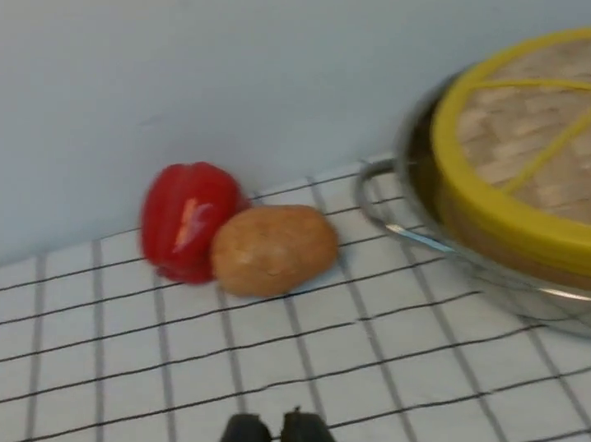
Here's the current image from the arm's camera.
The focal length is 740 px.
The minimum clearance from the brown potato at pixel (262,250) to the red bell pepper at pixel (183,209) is 1.2 centimetres.
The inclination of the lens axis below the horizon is 40 deg.
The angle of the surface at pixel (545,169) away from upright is 79 deg.
